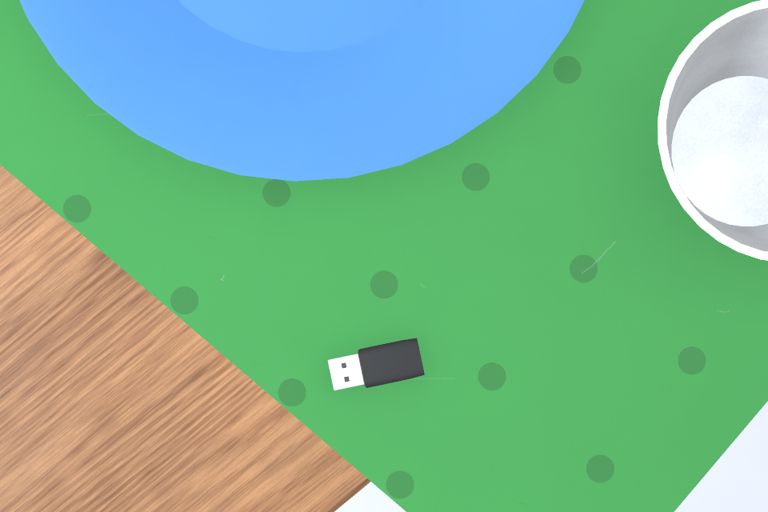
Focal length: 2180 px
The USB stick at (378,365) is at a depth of 82.8 cm.
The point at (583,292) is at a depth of 83.6 cm.
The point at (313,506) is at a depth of 83.3 cm.
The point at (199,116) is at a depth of 82.5 cm.
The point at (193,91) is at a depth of 82.7 cm.
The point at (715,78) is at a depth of 82.6 cm.
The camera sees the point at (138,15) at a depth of 83.0 cm.
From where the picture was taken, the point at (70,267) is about 83.6 cm away.
